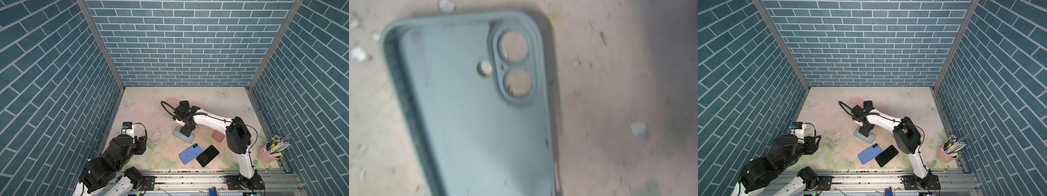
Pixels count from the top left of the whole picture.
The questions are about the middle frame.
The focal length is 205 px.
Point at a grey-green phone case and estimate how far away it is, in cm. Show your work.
Position in the image: (484, 138)
Edge pixels: (415, 150), (552, 119)
Size in the image = √((552 - 415)² + (150 - 119)²) = 140 px
Physical size ≈ 8.1 cm
Distance = focal length · physical size / size in the image = 205 · 8.1 / 140 = 11.9 cm
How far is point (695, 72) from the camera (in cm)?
13.4
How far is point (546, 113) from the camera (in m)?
0.126
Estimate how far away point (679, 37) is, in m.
0.125
